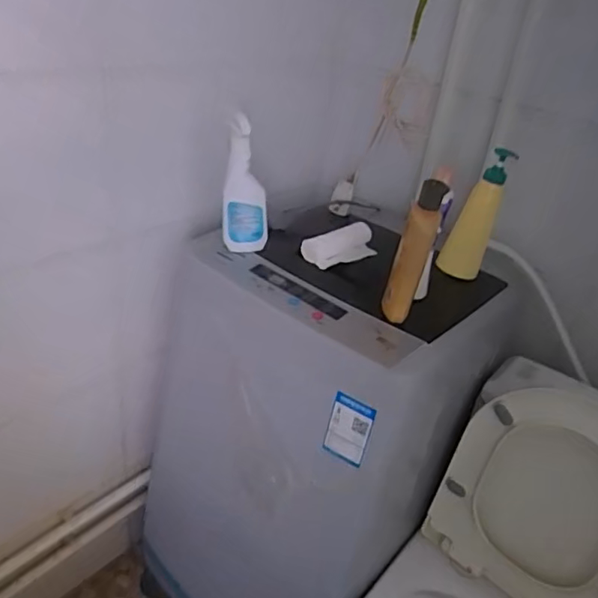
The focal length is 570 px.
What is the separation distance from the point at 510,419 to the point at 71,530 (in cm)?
97.7

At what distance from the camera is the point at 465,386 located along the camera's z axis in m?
1.037

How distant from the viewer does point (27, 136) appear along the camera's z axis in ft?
3.071

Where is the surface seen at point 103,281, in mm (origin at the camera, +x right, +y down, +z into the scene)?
(-402, -36, 1178)

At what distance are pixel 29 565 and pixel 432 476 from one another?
34.54 inches

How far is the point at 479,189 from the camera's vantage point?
980 millimetres

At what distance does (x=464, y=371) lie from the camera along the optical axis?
3.279 feet

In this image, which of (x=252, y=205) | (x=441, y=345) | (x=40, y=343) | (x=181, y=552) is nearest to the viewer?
(x=441, y=345)

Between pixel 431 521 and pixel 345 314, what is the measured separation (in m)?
0.529

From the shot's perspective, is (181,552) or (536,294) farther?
(181,552)

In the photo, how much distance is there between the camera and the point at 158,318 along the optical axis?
124.6cm

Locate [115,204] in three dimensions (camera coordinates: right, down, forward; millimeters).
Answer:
(-340, -175, 1057)

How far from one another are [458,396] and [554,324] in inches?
11.89

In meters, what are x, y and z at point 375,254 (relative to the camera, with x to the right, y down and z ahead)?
(0.139, -0.082, 1.046)

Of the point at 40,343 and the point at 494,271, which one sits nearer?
the point at 494,271

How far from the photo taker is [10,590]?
1.215m

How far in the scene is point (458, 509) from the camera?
43.70 inches

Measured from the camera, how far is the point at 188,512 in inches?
54.23

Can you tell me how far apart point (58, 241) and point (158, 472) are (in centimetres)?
63.3

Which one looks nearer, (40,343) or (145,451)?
(40,343)

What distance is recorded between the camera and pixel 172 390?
134.1 centimetres

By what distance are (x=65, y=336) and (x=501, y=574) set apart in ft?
3.248

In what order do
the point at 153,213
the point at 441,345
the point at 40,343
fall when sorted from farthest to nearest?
the point at 40,343, the point at 153,213, the point at 441,345
